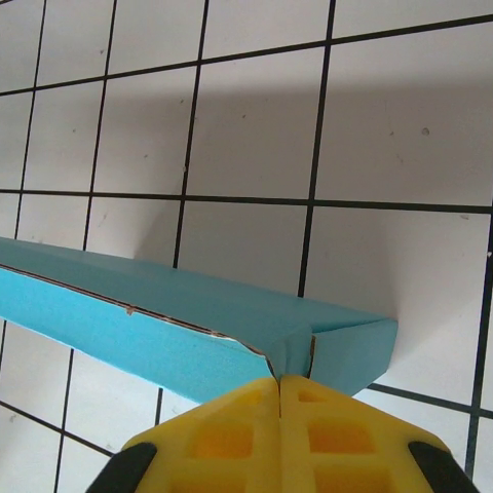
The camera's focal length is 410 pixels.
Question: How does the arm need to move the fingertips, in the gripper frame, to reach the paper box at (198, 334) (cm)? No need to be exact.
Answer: left: 2; up: 0; forward: 2

